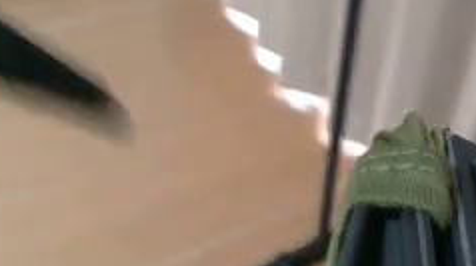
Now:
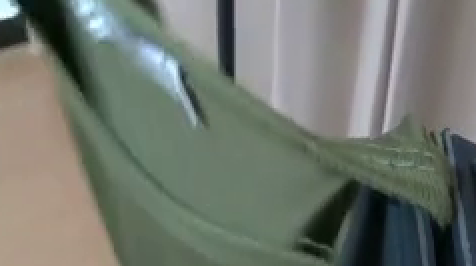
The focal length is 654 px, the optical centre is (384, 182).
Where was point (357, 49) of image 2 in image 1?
out of view
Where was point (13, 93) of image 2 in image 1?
out of view
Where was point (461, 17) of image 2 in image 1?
out of view
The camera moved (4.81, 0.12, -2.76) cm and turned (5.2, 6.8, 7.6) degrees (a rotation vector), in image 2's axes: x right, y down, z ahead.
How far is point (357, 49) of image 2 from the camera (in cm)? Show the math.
Same point in image 1: out of view, so can't triangulate
Depth by eye ≈ 89.8 cm
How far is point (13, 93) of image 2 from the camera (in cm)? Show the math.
Same point in image 1: out of view, so can't triangulate
Depth by eye ≈ 159.0 cm
